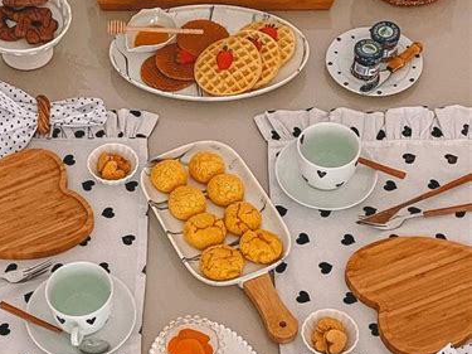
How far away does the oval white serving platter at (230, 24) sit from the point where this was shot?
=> 2.27 meters
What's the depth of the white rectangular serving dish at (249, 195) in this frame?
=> 2.08 meters
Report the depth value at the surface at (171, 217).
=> 2.07 meters
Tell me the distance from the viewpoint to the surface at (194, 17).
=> 2.28 meters
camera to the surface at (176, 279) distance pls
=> 2.03 meters
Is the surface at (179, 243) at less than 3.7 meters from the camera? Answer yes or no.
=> Yes
